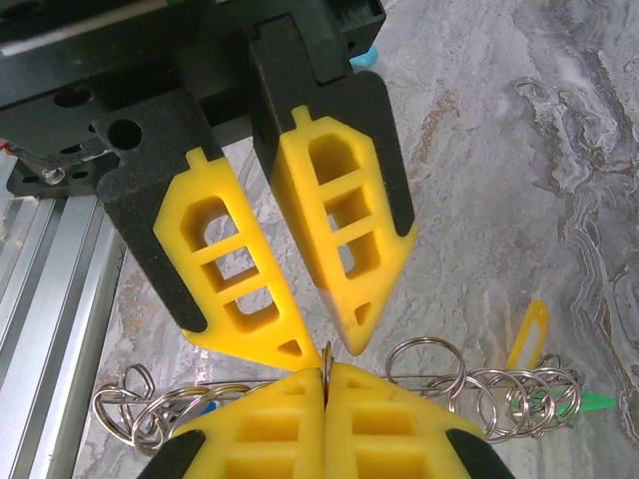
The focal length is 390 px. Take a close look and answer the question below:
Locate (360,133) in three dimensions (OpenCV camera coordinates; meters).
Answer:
(0.009, -0.024, 0.088)

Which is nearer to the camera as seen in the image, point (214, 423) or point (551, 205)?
point (214, 423)

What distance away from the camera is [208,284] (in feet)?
0.280

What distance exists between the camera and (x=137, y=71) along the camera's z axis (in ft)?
0.248

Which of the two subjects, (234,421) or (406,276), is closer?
(234,421)

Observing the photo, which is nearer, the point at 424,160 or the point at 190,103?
the point at 190,103

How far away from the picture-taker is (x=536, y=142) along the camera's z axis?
0.252 m

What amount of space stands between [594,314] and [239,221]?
7.68 inches

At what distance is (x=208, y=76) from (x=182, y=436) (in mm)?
73

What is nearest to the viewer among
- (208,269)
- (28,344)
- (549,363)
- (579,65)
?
(208,269)

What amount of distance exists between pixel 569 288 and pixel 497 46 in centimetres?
20.5

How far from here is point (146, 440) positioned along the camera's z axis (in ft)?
0.544

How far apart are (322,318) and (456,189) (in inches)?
4.53

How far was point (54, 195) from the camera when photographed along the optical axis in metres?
0.261

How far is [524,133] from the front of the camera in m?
0.257

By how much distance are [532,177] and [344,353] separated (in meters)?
0.158

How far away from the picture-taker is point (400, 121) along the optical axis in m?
0.271

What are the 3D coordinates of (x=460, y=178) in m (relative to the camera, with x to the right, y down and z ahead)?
(0.087, -0.039, 0.243)

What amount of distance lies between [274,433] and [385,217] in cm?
5.3

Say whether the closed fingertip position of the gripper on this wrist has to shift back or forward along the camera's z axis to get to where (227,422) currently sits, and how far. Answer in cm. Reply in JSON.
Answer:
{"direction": "back", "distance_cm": 2.7}

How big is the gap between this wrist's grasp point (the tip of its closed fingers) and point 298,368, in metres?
0.009

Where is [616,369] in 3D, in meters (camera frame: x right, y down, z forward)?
(0.139, 0.061, 0.181)

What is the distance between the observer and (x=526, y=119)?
0.263m

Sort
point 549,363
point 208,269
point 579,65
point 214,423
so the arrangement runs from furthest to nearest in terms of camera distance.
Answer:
point 579,65 → point 549,363 → point 208,269 → point 214,423

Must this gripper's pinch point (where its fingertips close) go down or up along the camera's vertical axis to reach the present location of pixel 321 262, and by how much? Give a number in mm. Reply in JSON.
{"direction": "up", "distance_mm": 30}

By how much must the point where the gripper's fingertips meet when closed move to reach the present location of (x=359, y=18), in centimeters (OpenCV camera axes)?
(1.0, -9.8, 1.7)

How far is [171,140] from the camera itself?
0.079 m
